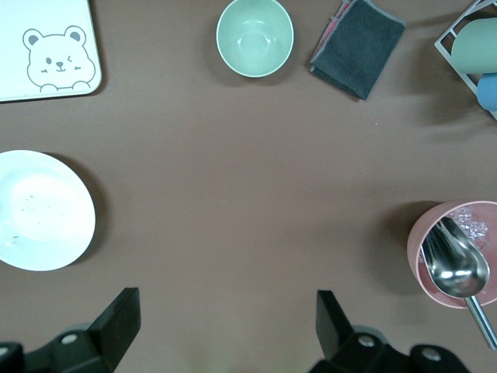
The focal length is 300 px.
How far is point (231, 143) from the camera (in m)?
0.548
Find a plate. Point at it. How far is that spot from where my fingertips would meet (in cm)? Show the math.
Where the fingertips would meet: pixel (230, 297), depth: about 16.4 cm
Plate: pixel (47, 209), depth: about 56.0 cm
Forward = object depth - fingertip depth = 56.0 - 16.4 = 39.6 cm
Right of the fingertips: about -37.1 cm
Down from the fingertips: about -1.9 cm
Straight-line distance = sqrt(forward^2 + right^2 + down^2) = sqrt(39.6^2 + (-37.1)^2 + (-1.9)^2) = 54.3 cm
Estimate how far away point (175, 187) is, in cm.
56.3
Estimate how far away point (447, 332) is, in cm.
64.6
